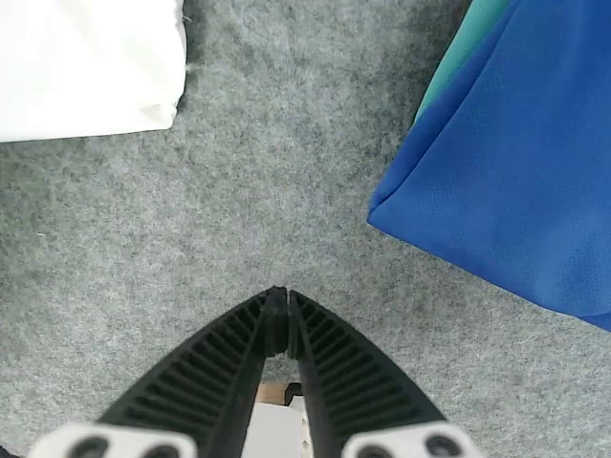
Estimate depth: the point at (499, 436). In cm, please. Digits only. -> 27.6
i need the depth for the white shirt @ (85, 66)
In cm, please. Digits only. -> 20.7
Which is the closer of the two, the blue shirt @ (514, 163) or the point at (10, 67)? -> blue shirt @ (514, 163)
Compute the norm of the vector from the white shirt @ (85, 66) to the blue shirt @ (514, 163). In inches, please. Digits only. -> 7.7
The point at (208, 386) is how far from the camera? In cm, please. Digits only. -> 9.2
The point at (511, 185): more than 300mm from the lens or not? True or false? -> false
